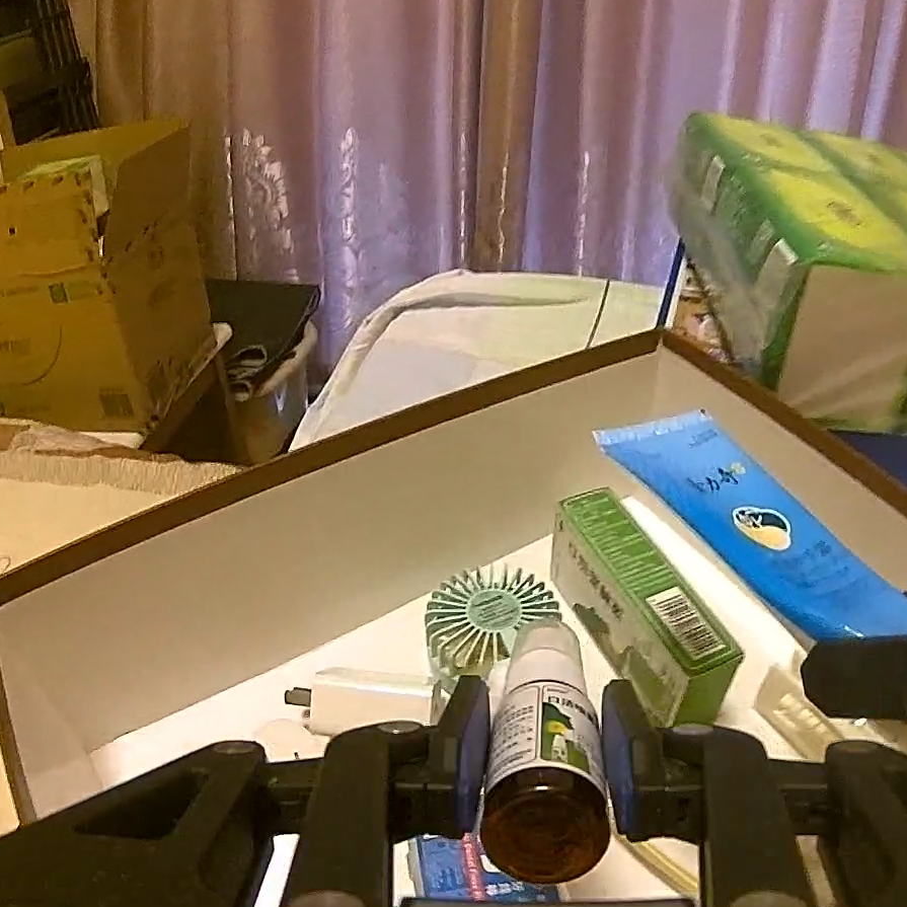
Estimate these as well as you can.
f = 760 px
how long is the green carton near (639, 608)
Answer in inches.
~4.8 inches
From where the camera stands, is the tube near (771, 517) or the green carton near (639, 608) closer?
the tube
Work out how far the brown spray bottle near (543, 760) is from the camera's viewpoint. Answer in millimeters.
~112 millimeters
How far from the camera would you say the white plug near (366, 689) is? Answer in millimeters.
~296 millimeters
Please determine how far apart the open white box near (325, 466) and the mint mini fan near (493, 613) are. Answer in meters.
~0.100 meters
